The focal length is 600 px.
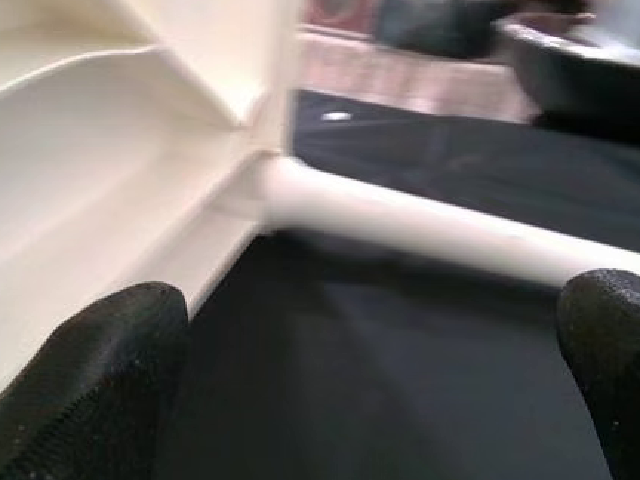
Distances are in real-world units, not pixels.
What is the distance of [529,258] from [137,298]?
0.992 ft

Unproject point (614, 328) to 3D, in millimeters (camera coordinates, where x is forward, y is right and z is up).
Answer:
(83, 41, -12)

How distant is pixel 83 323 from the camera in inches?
3.08

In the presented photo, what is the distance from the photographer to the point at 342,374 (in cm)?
27.2

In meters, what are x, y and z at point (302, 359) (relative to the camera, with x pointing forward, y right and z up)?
(0.276, -0.008, -0.055)

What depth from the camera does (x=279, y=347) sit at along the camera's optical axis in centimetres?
28.1

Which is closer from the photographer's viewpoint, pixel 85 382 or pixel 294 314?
pixel 85 382

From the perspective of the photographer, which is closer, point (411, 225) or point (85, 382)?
point (85, 382)

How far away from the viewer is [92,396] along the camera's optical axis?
0.220 ft

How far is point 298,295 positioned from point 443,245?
0.312ft

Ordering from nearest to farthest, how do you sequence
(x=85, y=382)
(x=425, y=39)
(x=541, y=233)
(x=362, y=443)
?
(x=85, y=382), (x=362, y=443), (x=541, y=233), (x=425, y=39)

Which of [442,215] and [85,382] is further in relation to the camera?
[442,215]

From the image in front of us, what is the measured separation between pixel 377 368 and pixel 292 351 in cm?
4.0

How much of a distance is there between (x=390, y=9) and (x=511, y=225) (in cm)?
68.2

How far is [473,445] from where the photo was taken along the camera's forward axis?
24.2cm

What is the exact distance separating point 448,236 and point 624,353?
27.7 centimetres

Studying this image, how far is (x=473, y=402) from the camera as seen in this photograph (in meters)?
0.26

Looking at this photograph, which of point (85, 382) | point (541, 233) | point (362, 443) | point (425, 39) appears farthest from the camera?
point (425, 39)

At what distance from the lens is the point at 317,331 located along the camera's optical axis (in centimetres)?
29.6

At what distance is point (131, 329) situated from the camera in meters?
0.08

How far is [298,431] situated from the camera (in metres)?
0.24

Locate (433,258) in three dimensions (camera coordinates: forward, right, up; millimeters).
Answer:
(358, 68, -11)

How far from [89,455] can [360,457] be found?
0.593 feet
